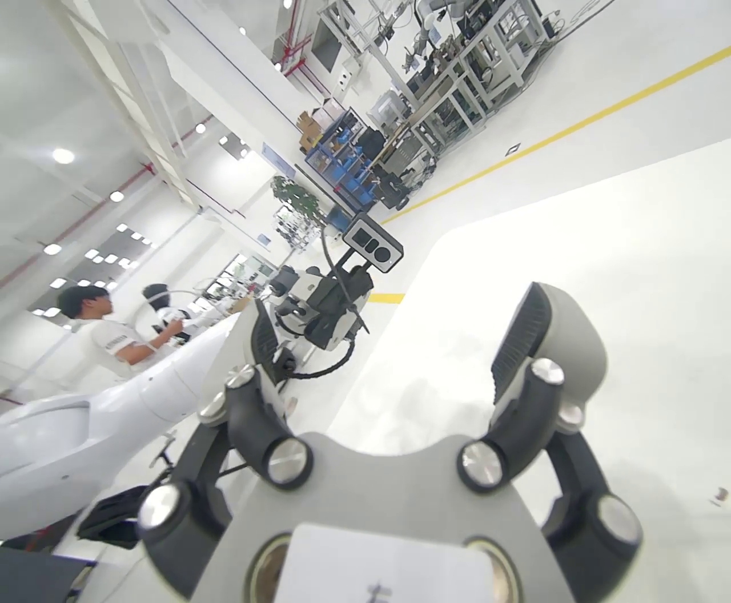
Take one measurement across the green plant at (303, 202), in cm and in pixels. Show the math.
Actual size ≈ 131.1 cm
Edges: (272, 180), (324, 217)
Apparent size = √((324 − 272)² + (217 − 180)²) = 64 px
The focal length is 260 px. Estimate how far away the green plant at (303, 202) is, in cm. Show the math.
Depth = focal length × actual size ÷ apparent size = 260 × 131.1 ÷ 64 = 532.6 cm
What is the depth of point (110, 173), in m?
5.315
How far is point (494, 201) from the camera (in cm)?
204.1
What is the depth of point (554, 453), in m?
0.072
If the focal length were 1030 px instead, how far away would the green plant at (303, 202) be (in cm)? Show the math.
Depth = focal length × actual size ÷ apparent size = 1030 × 131.1 ÷ 64 = 2109.9 cm
